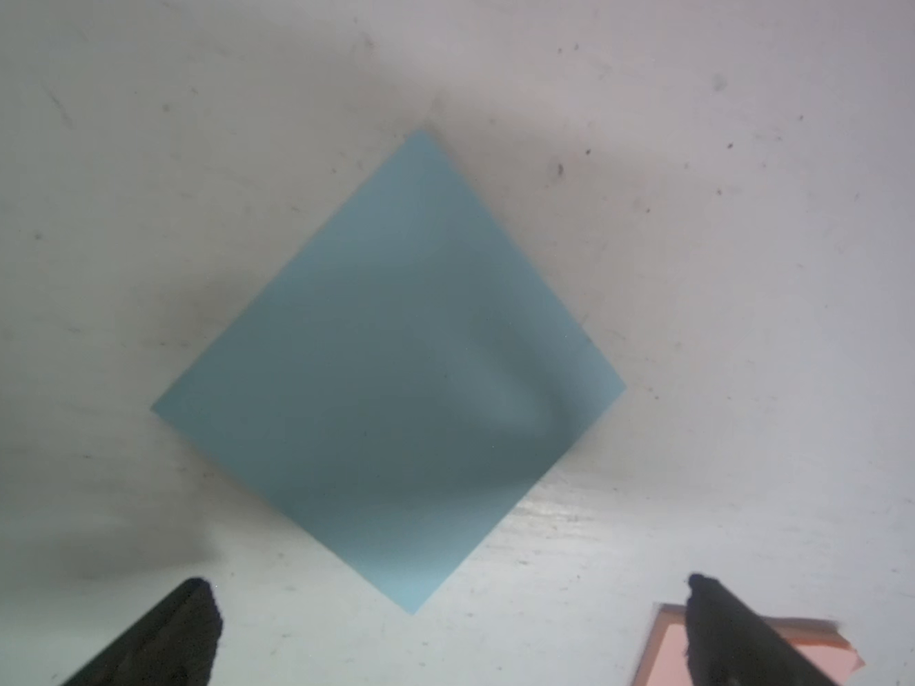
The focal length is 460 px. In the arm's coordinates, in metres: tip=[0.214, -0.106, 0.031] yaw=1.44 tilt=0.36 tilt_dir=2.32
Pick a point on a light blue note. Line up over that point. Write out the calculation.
Light blue note: pixel (387, 375)
Going straight down, the gripper lands at: (439, 530)
Offset right in the image: about -0.012 m
Offset up in the image: about 0.039 m
Image right, in the arm's axes = (cos(yaw), sin(yaw)) = (cos(1.44), sin(1.44)) = (0.130, 0.991)
Image up, in the arm's axes = (-sin(yaw), cos(yaw)) = (-0.991, 0.130)
Move = offset right * image right + offset up * image up = -0.012 * (0.130, 0.991) + 0.039 * (-0.991, 0.130) = (-0.040, -0.007) m
New position = tip + move = (0.214, -0.106) + (-0.040, -0.007) = (0.174, -0.113) m
Distance to move = sqrt((-0.040)^2 + (-0.007)^2) = 0.041 m
Lined up before moving (within 0.02 m)? 0.041 >= 0.02, so no
